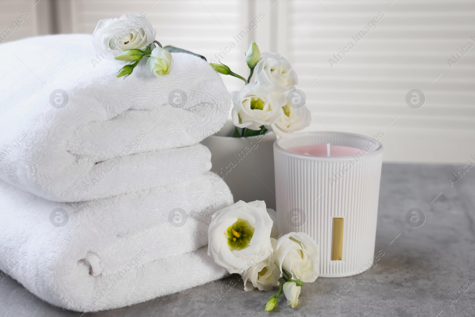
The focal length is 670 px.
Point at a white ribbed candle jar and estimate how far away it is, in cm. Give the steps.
Location: (330, 198)
Edge pixels: (312, 132), (353, 274)
Size in the image = √((353 − 312)² + (274 − 132)²) = 148 px
Real size ≈ 11.2 cm
Distance from the camera = focal length × real size / size in the image = 670 × 11.2 / 148 = 50.7 cm
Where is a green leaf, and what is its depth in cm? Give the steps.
Location: (182, 50)
Edge pixels: (164, 47), (205, 57)
Size in the image = √((205 − 164)² + (57 − 47)²) = 42 px
Real size ≈ 3.8 cm
Distance from the camera = focal length × real size / size in the image = 670 × 3.8 / 42 = 60.6 cm
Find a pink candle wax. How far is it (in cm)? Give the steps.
Location: (326, 150)
Edge pixels: (289, 150), (365, 151)
Size in the image = √((365 − 289)² + (151 − 150)²) = 76 px
Real size ≈ 6.1 cm
Distance from the camera = focal length × real size / size in the image = 670 × 6.1 / 76 = 53.8 cm
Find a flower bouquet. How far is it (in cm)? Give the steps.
Location: (262, 252)
Edge pixels: (212, 217), (310, 282)
Size in the image = √((310 − 212)² + (282 − 217)²) = 118 px
Real size ≈ 8.7 cm
Distance from the camera = focal length × real size / size in the image = 670 × 8.7 / 118 = 49.4 cm
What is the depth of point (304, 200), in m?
0.50
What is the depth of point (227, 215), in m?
0.48
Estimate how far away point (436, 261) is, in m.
0.55
